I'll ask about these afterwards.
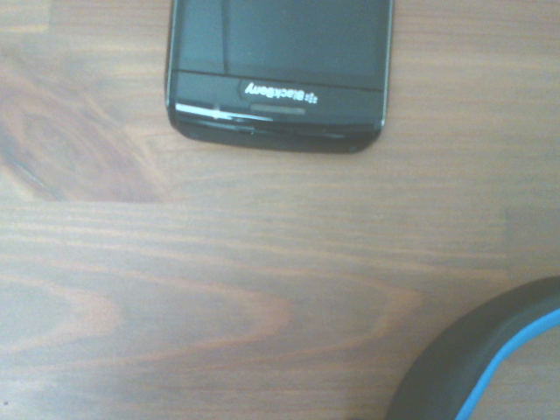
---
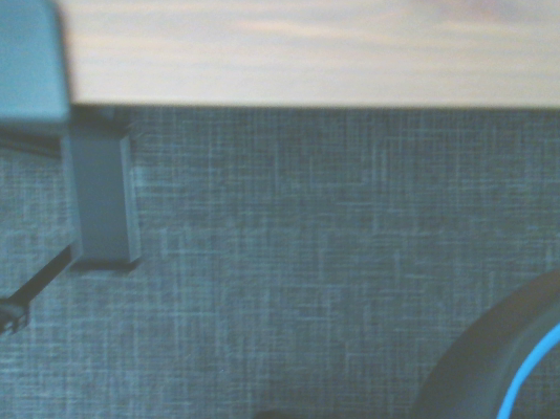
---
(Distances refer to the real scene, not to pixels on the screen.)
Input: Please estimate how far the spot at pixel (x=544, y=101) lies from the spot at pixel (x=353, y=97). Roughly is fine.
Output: 8cm.
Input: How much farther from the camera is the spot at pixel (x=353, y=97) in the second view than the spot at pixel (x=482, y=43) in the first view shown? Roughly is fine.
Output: 10cm.
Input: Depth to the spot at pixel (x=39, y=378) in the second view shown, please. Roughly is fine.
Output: 100cm.
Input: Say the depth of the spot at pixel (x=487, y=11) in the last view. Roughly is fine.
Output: 26cm.
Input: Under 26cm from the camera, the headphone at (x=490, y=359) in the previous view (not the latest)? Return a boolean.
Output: True
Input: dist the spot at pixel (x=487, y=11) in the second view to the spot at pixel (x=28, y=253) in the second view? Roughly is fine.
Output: 91cm.
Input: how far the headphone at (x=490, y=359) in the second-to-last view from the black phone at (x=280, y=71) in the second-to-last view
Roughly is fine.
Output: 9cm.
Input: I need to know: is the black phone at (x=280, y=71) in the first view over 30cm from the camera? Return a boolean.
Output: False
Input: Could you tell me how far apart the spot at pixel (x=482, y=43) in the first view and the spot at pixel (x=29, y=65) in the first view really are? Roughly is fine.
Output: 13cm.
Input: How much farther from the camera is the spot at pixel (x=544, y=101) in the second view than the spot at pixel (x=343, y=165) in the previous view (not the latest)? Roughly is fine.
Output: 11cm.
